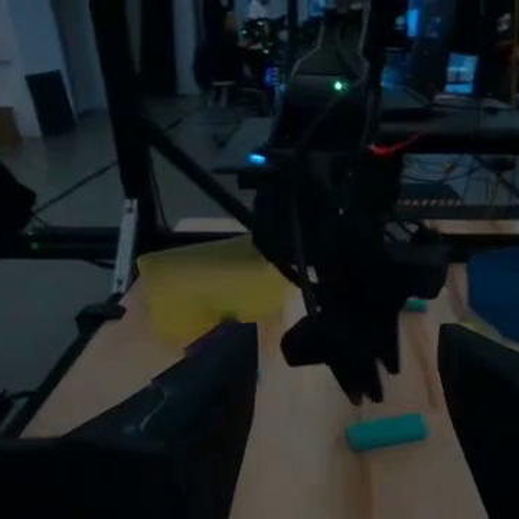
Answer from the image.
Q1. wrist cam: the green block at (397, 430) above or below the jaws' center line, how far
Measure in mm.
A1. down 250 millimeters

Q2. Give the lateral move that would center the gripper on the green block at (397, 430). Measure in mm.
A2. right 74 millimeters

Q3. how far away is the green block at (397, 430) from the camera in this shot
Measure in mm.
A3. 444 millimeters

